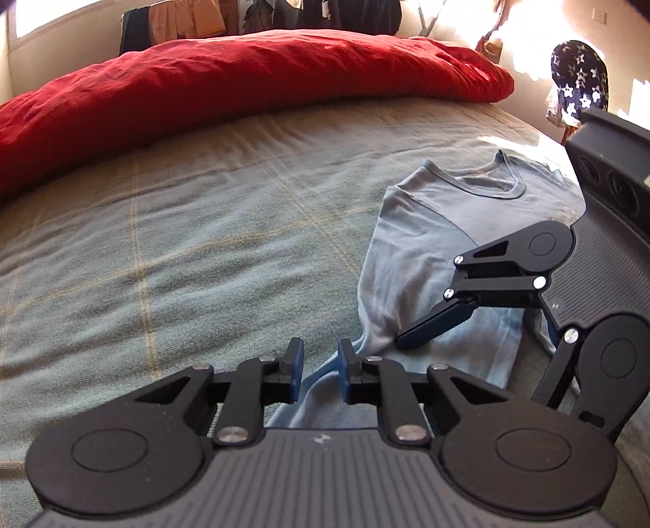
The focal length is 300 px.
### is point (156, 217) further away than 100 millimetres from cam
yes

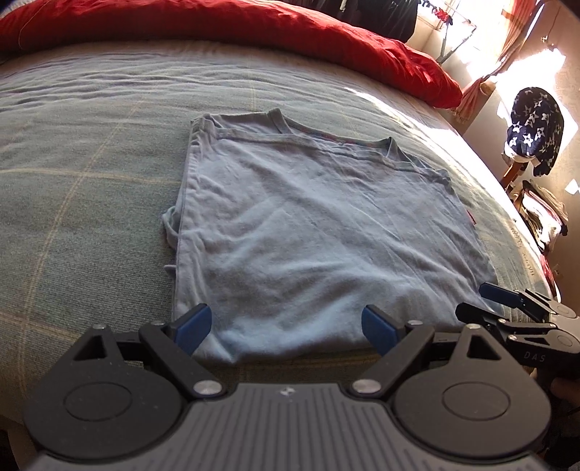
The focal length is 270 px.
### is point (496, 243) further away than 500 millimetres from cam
no

